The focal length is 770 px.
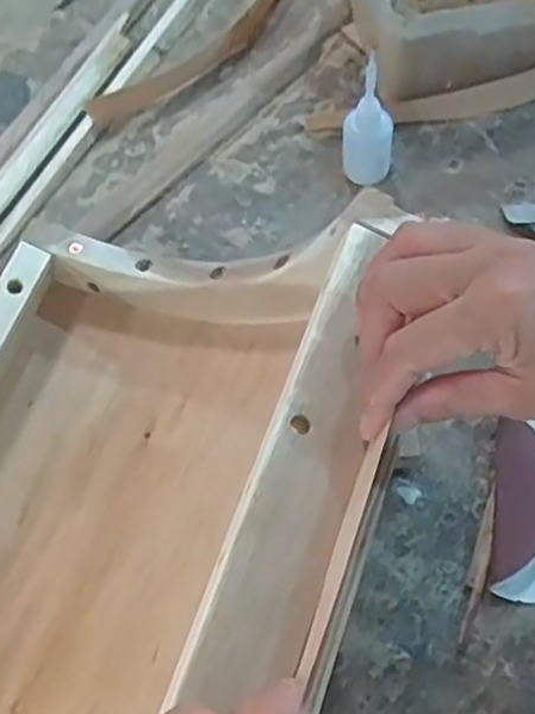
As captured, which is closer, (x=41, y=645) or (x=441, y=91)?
(x=41, y=645)

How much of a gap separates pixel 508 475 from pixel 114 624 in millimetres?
243

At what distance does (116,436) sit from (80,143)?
0.807 feet

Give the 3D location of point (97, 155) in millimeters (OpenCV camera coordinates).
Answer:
(-129, -152, 598)

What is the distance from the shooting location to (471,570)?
448 mm

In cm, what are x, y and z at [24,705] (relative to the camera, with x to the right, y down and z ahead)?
(-13.1, 18.7, 41.0)

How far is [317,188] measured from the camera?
0.57 metres

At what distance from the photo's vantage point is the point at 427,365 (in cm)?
28.1

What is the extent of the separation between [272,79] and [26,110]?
0.19 meters

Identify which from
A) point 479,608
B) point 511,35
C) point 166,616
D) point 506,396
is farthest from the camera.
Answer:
point 511,35

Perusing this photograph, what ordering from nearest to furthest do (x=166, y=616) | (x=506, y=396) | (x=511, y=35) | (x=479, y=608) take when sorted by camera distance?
(x=506, y=396)
(x=166, y=616)
(x=479, y=608)
(x=511, y=35)

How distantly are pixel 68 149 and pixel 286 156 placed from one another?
16.4cm

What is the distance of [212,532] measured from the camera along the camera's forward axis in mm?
412

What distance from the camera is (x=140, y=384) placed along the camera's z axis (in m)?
0.49

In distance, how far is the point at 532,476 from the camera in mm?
453

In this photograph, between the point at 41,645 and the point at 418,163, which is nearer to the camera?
the point at 41,645

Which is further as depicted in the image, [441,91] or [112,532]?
[441,91]

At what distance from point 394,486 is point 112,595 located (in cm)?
18.1

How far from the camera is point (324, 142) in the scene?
1.926 ft

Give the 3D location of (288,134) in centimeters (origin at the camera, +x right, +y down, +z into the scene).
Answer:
(1.7, -17.0, 59.6)

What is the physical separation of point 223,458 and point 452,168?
0.955 feet

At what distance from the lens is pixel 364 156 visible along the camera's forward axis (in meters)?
0.55

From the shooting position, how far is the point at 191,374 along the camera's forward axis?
48.6 centimetres
